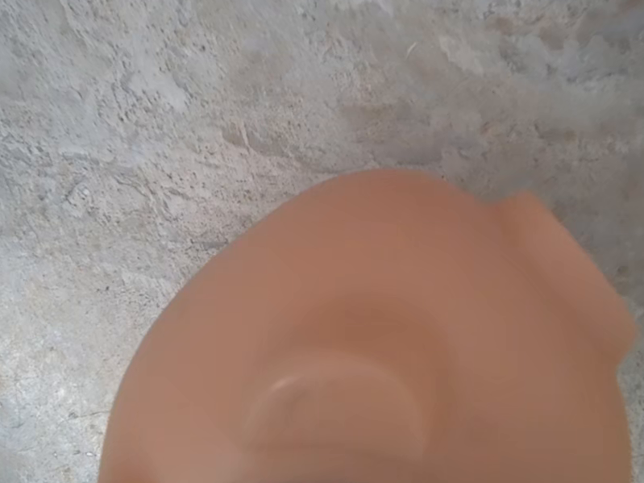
How long would a straight line from pixel 224,59 to pixel 27,475 be? Report lengths in cm. Just the number.
14.9
Range to pixel 177,231? Report lengths in cm. Just the number.
18.4
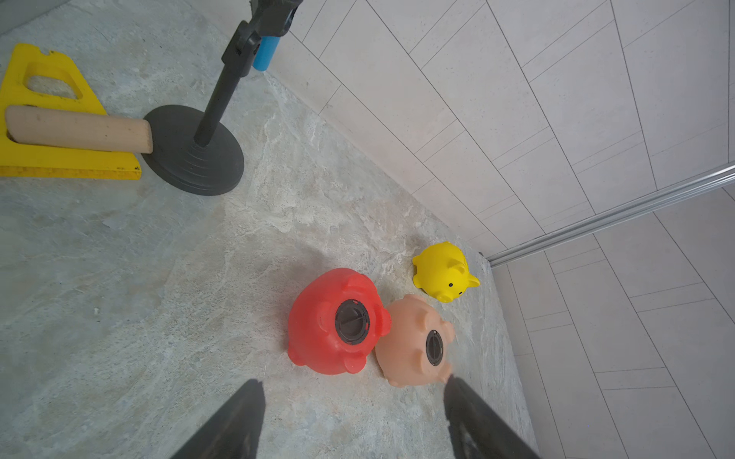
How long would a straight line from pixel 505,196 to pixel 553,77 be? Report lengths in cm. Just the number.
29.7
Range to pixel 632,229? Report lengths in cm. Just the number.
72.3
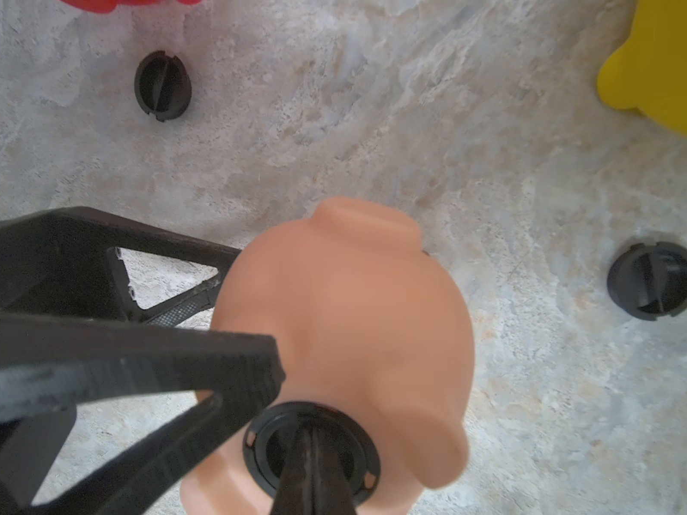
How long would a straight line from pixel 253,433 to pixel 347,107 be? Report lengths in cm. Just the number.
16.2
Range to pixel 573,378? Report lengths in cm. Just the number.
17.8
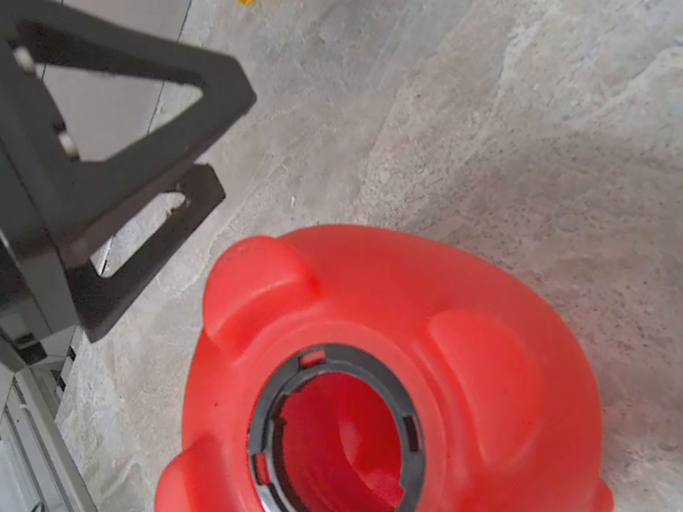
How long would a straight line from pixel 673,139 to pixel 290,259 be? Report lengths in cm. Just the number.
13.2
Range to pixel 589,31? Report lengths in cm. Just the number.
19.8
